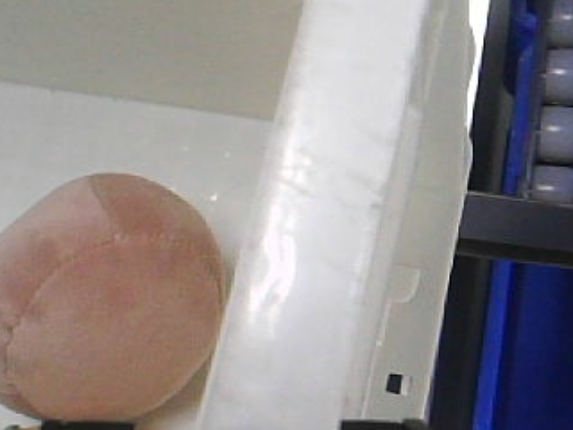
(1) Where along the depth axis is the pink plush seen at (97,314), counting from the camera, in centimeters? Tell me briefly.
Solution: Along the camera's viewing axis, the pink plush seen at (97,314) is 27 centimeters out.
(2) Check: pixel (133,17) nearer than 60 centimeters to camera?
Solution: Yes.
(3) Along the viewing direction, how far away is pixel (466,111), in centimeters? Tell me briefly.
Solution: Pixel (466,111) is at a depth of 25 centimeters.
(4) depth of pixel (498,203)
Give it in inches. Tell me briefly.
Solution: The camera sees pixel (498,203) at a depth of 18 inches.
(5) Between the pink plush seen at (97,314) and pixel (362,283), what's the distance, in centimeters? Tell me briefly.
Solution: Between the pink plush seen at (97,314) and pixel (362,283), the distance is 19 centimeters.
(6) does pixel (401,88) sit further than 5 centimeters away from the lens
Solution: Yes.
